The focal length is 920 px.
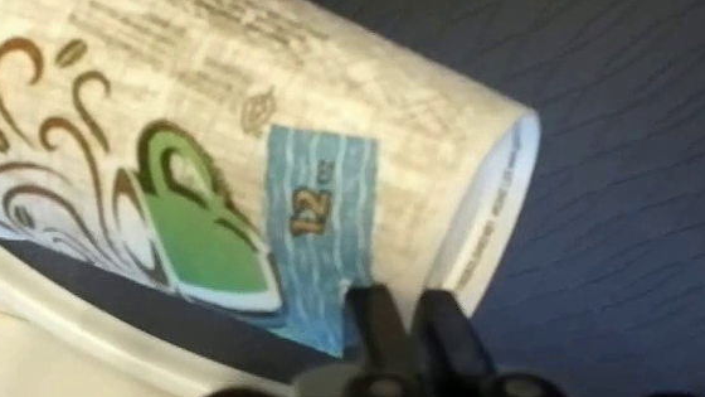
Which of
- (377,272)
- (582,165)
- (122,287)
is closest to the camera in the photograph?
(377,272)

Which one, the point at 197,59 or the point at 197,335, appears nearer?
the point at 197,59

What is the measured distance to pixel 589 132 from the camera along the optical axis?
24.9 centimetres

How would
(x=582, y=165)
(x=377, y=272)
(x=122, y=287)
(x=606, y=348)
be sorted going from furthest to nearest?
(x=122, y=287) > (x=606, y=348) > (x=582, y=165) > (x=377, y=272)

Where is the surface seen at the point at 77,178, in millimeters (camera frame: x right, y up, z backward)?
(-55, 4, -179)

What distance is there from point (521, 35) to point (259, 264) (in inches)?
3.93

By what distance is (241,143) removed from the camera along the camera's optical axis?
6.74 inches

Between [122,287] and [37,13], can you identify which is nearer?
[37,13]

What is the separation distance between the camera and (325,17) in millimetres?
182

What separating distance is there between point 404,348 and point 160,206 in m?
0.061

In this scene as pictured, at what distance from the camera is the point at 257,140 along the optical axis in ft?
0.560

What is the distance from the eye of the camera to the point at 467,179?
0.167m

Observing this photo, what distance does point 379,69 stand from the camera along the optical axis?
0.173 m

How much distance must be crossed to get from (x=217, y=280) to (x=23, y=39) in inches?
2.39

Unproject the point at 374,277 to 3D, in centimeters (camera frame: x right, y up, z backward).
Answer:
(0.4, -1.4, -16.9)

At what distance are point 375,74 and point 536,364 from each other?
5.98 inches

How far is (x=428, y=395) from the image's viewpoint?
12.8 centimetres

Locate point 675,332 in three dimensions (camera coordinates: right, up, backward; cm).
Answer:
(9.1, -3.8, -27.6)

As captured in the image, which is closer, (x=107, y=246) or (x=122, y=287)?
(x=107, y=246)

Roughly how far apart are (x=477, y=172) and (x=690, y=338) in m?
0.137

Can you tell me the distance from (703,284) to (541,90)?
0.236 ft

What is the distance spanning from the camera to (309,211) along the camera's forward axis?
171 millimetres

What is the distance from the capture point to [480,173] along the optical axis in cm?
16.8
